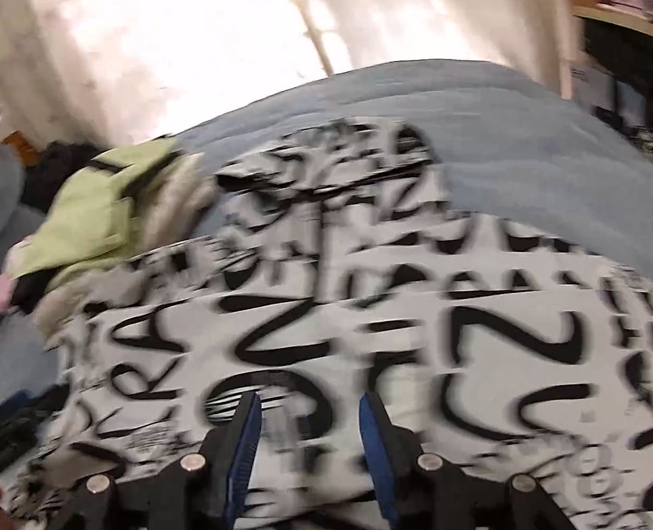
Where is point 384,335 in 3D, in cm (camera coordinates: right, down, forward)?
(4.0, 4.8, 21.8)

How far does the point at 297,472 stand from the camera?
16.7 cm

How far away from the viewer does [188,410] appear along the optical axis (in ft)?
0.721

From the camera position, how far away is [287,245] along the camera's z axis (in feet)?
1.100

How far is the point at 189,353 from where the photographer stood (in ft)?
0.815

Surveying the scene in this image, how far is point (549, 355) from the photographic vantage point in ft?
0.580

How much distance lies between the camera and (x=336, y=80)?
0.896 metres

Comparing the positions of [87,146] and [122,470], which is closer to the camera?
[122,470]

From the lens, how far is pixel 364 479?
154 mm

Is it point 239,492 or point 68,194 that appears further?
point 68,194

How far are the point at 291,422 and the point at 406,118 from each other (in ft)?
1.723

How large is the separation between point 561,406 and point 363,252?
215mm

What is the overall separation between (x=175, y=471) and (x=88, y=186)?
0.488 m

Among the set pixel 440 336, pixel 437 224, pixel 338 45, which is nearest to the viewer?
pixel 440 336

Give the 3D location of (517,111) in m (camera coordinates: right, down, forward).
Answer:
(0.346, -0.294, 0.472)

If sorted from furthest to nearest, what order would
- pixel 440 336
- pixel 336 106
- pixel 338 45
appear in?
1. pixel 338 45
2. pixel 336 106
3. pixel 440 336

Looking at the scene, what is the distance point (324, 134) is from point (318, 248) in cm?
25.2

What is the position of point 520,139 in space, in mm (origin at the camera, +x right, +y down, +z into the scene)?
(289, -199, 401)

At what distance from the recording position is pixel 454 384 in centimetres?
18.2

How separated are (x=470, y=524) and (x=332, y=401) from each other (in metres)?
0.152

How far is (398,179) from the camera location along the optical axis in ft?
1.230

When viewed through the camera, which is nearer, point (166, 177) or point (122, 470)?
point (122, 470)

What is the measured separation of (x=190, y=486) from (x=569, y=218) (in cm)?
37.2
